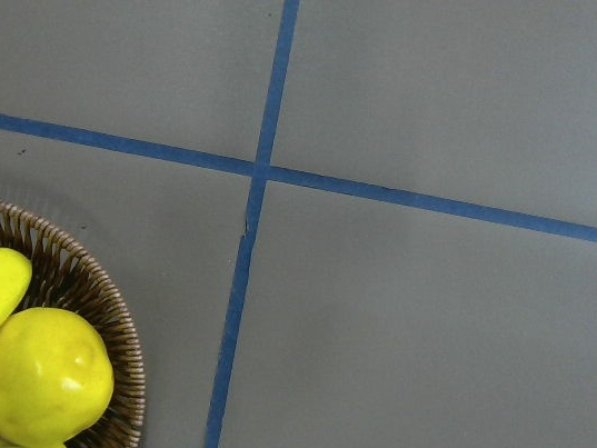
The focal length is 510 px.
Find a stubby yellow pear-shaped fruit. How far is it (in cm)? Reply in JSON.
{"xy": [43, 375], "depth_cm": 26.3}
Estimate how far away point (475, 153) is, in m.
0.358
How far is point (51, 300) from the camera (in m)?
0.333
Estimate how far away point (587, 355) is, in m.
0.358
